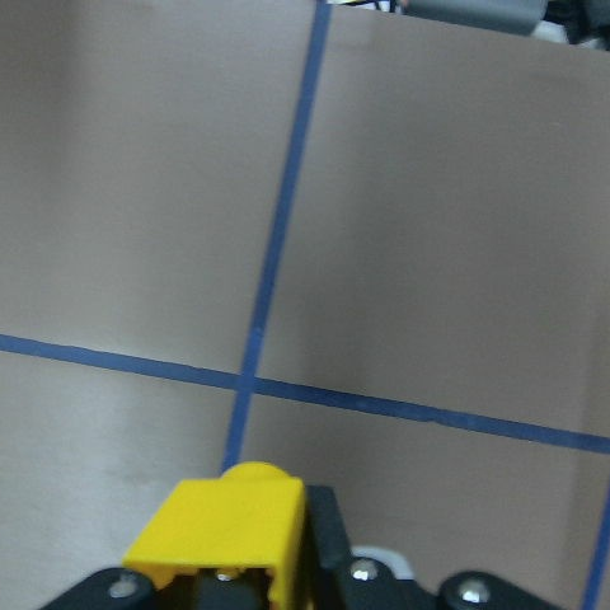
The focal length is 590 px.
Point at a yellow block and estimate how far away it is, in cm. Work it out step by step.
Position in the image: (239, 520)
Opposite edges: (155, 515), (300, 542)
Apparent size = √((300 − 155)² + (542 − 515)²) = 147 px
Real size ≈ 3.3 cm
Distance from the camera = focal length × real size ÷ apparent size = 590 × 3.3 ÷ 147 = 13.2 cm
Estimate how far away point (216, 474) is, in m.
0.378
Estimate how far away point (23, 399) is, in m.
0.374
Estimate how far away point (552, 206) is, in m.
0.372
